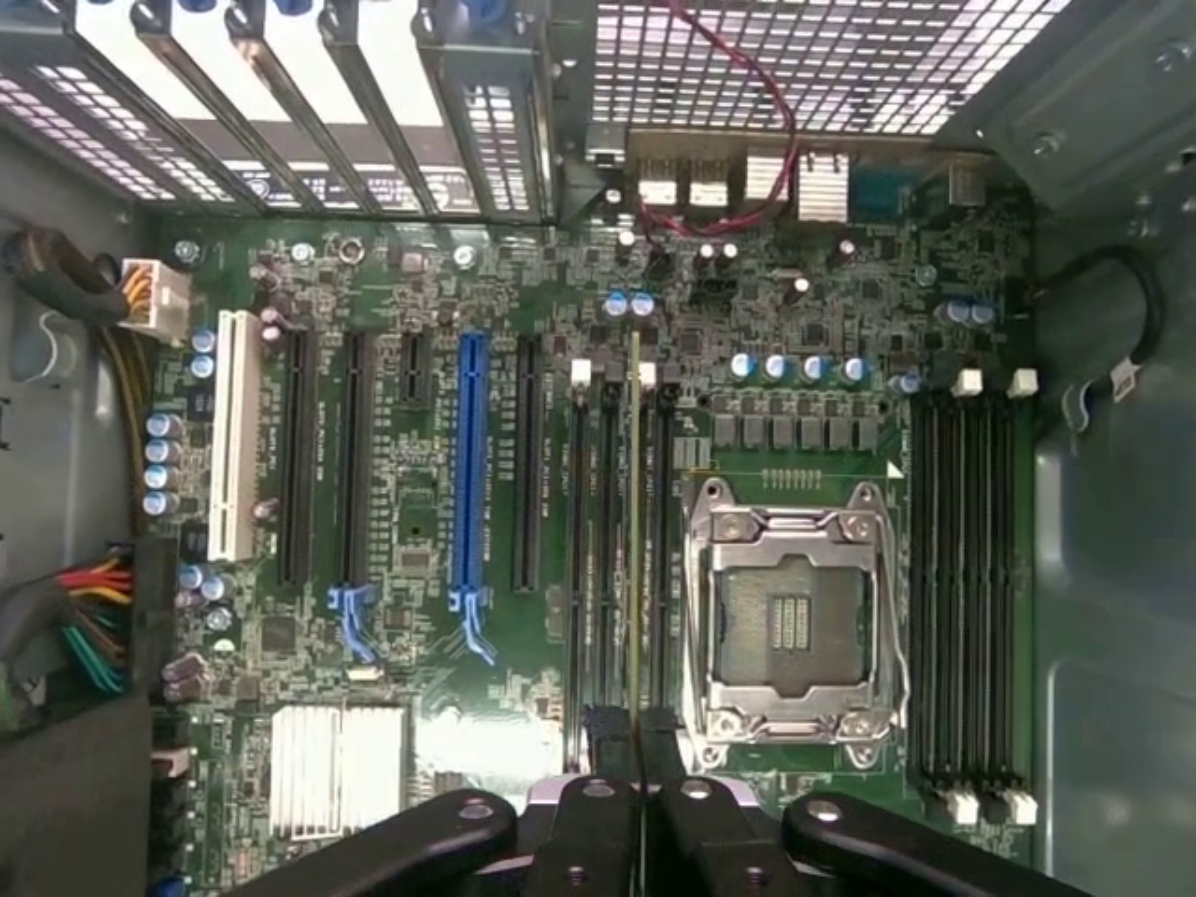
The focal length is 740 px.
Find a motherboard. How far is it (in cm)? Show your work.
Pixel: (496, 484)
Edges: (182, 557), (1029, 528)
Apparent size = √((1029 − 182)² + (557 − 528)²) = 847 px
Real size ≈ 30.7 cm
Depth = focal length × real size ÷ apparent size = 740 × 30.7 ÷ 847 = 26.8 cm
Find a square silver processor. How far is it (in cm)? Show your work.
Pixel: (333, 755)
Edges: (271, 773), (402, 773)
Apparent size = 402 − 271 = 131 px
Real size ≈ 4.5 cm
Depth = focal length × real size ÷ apparent size = 740 × 4.5 ÷ 131 = 25.4 cm
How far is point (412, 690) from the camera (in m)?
0.261
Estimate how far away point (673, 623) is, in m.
0.263
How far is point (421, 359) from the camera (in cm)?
26.3
